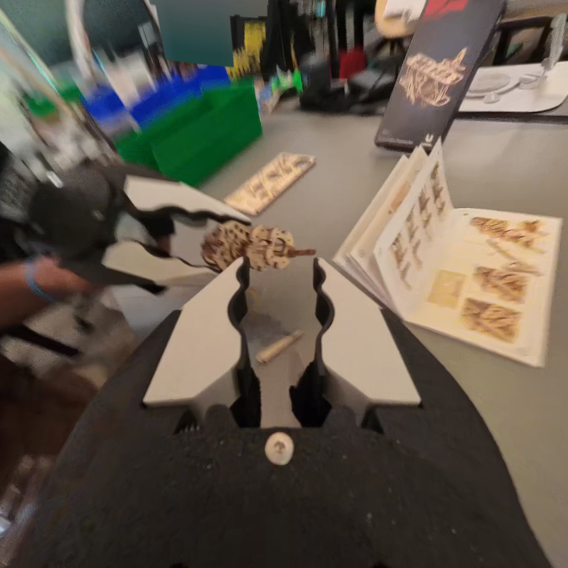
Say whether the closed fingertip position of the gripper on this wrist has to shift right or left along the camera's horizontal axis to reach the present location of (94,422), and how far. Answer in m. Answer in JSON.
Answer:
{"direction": "left", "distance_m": 0.045}

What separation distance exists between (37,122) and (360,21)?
2657 mm

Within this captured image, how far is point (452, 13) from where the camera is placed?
29.6 cm

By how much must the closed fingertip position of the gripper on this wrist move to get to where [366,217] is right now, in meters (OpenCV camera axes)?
(0.078, -0.048, 0.072)

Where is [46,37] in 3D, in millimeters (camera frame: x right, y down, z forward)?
(-2363, -2461, 2375)

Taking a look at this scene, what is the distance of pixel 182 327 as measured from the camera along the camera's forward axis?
0.085 metres

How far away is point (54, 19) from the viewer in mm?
2345

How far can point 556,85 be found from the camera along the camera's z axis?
34.9 cm

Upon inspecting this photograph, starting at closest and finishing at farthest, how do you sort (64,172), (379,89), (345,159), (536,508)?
1. (536,508)
2. (64,172)
3. (345,159)
4. (379,89)

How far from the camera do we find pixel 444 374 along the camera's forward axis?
0.069 meters

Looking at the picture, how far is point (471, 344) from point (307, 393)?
0.457 feet

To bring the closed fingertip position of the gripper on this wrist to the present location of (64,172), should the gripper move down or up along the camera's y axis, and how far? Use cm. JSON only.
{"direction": "up", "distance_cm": 7.2}

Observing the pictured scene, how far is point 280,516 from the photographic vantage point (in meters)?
0.041

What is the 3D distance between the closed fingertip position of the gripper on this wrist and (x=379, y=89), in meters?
0.548

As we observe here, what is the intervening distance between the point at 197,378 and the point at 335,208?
32.2 centimetres

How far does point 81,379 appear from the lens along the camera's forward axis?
0.351 m

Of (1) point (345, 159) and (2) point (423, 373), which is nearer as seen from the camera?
(2) point (423, 373)

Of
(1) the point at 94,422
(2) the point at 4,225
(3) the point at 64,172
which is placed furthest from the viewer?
(3) the point at 64,172

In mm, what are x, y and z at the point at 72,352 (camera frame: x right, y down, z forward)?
(-629, 203, 709)

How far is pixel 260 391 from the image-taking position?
22.1 centimetres

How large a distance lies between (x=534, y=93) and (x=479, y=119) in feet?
0.258

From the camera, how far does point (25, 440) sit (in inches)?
9.84

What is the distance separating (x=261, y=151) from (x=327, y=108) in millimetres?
187

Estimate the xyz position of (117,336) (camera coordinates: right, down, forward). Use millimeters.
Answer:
(-870, 273, 1244)

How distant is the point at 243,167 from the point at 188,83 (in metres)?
0.409

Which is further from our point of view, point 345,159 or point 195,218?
point 345,159

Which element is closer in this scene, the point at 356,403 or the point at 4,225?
the point at 356,403
